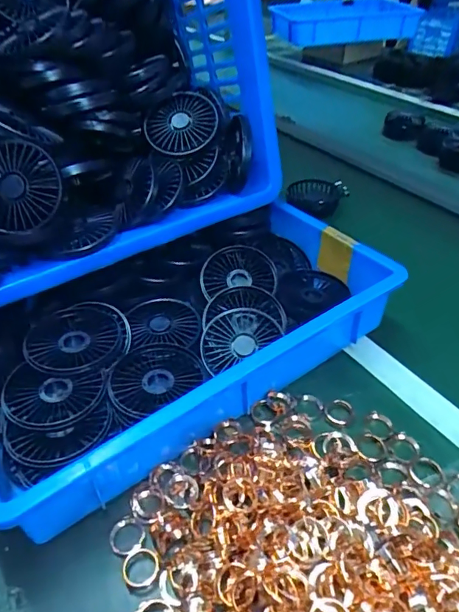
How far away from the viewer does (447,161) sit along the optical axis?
37.54 inches

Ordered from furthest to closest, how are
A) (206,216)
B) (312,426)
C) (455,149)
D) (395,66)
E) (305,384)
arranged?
(395,66) → (455,149) → (206,216) → (305,384) → (312,426)

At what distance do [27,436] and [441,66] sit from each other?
1.443m

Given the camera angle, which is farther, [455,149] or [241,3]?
[455,149]

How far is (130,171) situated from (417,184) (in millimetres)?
712

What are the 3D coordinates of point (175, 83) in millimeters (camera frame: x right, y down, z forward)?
(-65, -265, 552)

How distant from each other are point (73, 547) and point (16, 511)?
0.078 meters

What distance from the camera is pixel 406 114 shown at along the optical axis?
1040 mm

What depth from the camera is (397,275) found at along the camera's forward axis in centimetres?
48.4

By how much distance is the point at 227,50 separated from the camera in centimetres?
55.2

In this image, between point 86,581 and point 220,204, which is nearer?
point 86,581

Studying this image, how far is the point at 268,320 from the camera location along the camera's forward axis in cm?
48.5

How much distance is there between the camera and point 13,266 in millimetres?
460

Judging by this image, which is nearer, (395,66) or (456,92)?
(456,92)

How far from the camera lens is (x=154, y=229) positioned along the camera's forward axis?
0.508 metres

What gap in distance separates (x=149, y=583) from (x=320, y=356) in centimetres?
26.1

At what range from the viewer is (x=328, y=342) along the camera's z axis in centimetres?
47.2

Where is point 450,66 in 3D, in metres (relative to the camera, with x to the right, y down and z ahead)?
(0.613, -0.666, 1.294)

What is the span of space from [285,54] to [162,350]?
1580 mm

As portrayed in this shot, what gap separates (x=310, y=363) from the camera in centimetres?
48.3

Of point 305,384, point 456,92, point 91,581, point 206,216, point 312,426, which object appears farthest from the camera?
point 456,92

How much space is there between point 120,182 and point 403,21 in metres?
1.479

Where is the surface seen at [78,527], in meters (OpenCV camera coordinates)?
(-0.121, 0.178, 0.374)
